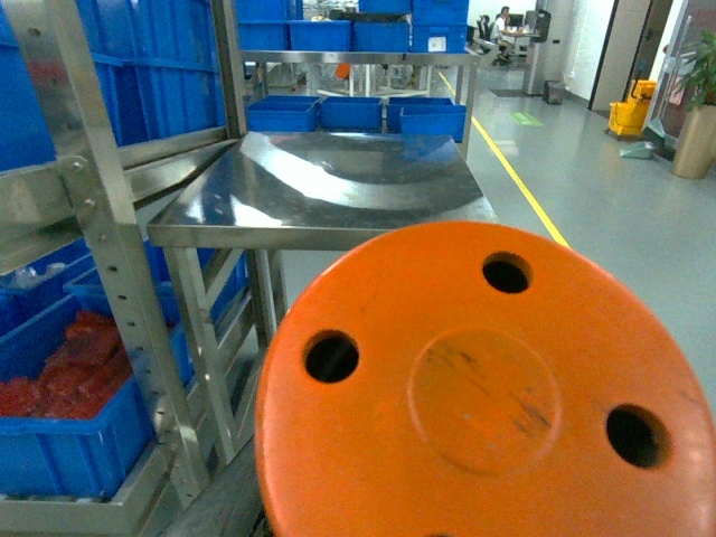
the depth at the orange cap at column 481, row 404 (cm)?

7.0 centimetres

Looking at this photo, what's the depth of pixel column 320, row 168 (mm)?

951 millimetres

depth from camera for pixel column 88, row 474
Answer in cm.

73.4 centimetres

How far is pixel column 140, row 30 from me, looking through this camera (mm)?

832 millimetres

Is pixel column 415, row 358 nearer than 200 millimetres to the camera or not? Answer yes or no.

yes

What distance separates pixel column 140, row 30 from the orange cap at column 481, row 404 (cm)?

100.3 centimetres

